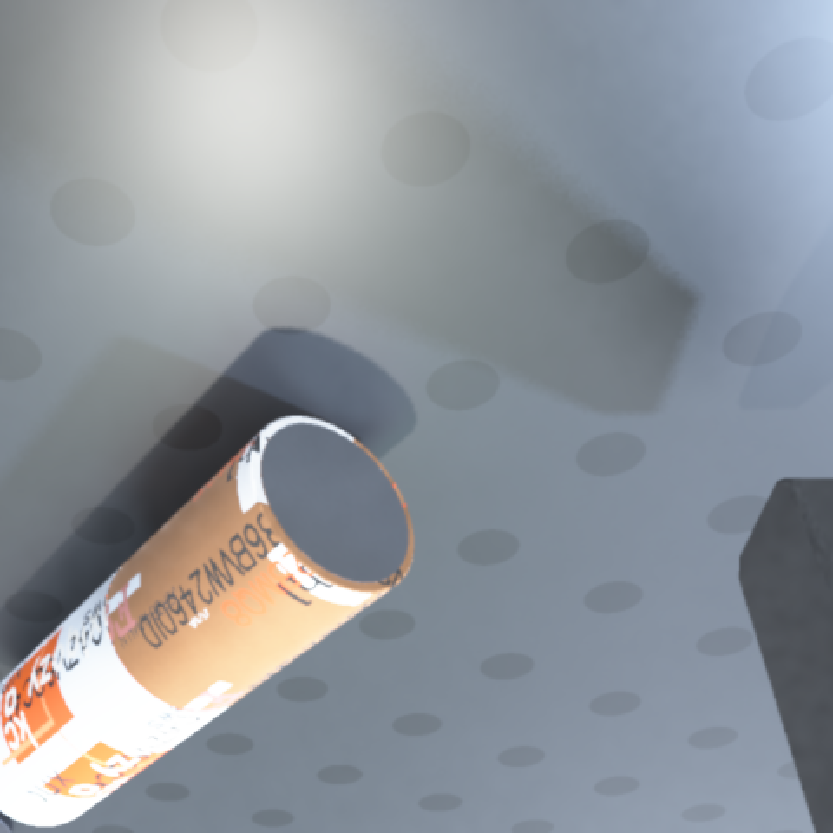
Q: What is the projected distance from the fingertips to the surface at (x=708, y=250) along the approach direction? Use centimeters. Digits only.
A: 1.5
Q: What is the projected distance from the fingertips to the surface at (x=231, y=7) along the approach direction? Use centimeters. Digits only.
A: 1.4
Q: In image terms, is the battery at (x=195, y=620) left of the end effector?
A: yes
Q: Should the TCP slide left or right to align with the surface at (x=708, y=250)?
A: right
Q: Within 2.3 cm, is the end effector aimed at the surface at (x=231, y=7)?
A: no
